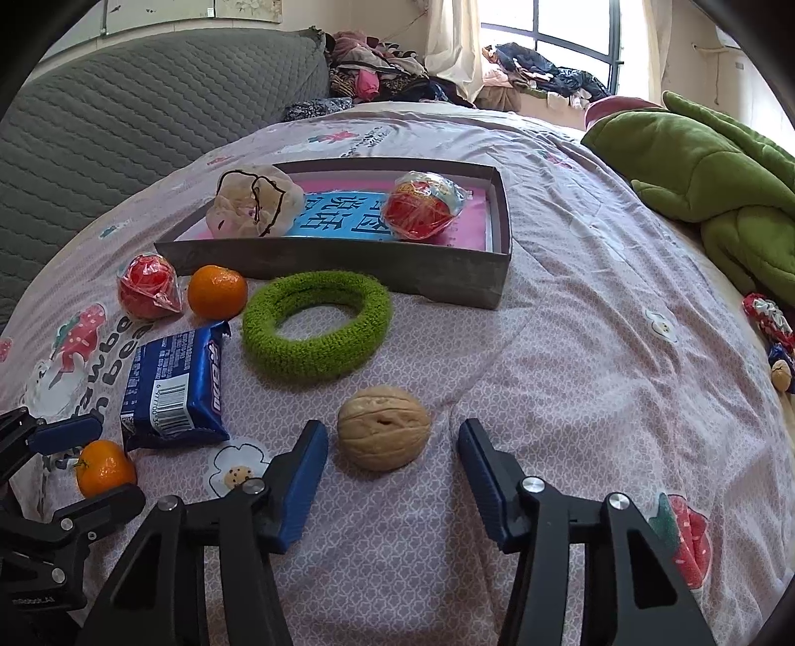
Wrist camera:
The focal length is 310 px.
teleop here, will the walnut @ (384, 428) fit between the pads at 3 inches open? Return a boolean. true
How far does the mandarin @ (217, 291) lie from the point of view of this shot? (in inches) approximately 6.1 inches
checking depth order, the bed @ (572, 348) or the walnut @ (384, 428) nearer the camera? the walnut
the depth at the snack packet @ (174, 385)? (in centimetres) approximately 11.1 centimetres
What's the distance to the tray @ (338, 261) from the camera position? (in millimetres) approximately 178 millimetres
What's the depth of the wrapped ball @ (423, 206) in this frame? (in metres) approximately 0.187 metres
